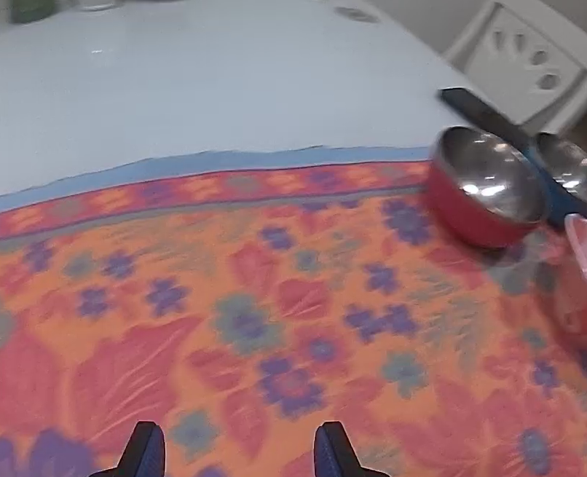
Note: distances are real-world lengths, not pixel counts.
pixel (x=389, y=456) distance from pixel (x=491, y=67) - 928 mm.
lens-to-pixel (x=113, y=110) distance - 443 mm.
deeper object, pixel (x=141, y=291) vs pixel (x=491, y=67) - Pixel (x=491, y=67).
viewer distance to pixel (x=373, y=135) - 489 mm.
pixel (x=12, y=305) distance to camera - 261 mm.
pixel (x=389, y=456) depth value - 246 mm.
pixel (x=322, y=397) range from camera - 264 mm.
